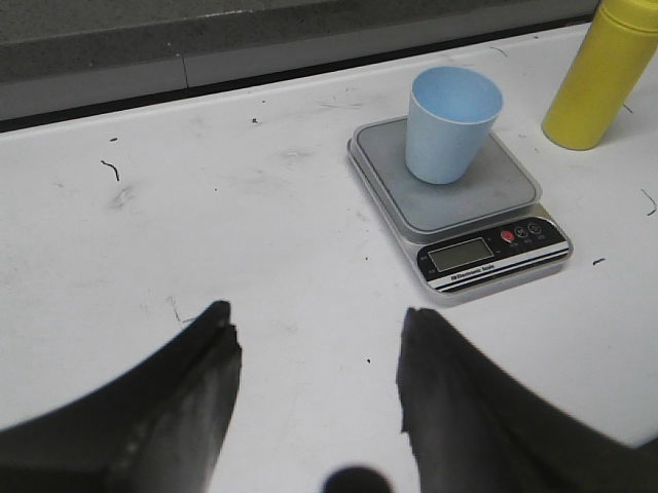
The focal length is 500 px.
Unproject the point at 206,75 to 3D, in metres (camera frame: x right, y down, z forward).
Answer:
(-0.140, -0.168, 0.574)

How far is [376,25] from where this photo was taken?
59.8cm

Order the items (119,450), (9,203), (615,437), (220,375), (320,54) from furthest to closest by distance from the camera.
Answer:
1. (320,54)
2. (9,203)
3. (615,437)
4. (220,375)
5. (119,450)

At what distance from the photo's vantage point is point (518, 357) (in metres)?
0.400

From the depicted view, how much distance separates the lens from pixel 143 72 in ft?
1.777

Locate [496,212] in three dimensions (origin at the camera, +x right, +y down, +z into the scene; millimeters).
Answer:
(148, -10, 450)

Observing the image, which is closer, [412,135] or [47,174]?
[412,135]

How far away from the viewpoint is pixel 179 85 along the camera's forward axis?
22.54 inches

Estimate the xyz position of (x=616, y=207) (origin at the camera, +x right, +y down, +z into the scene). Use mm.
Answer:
(288, -16, 510)

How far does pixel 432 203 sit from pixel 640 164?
27.2 cm

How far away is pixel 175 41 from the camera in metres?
0.518

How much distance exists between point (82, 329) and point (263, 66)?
1.156 feet

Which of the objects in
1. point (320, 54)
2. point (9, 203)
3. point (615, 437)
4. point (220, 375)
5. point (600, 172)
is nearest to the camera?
point (220, 375)

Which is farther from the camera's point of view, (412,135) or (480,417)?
(412,135)

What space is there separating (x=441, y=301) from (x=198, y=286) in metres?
0.205

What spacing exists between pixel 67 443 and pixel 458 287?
0.379 m

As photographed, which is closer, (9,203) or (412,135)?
(412,135)

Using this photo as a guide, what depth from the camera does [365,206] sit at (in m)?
0.491

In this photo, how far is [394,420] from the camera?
0.363 meters

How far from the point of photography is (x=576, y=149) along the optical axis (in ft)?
1.841

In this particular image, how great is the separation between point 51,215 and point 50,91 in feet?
0.468

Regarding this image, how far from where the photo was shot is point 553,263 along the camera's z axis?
0.439m

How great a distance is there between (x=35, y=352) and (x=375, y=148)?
0.332 meters
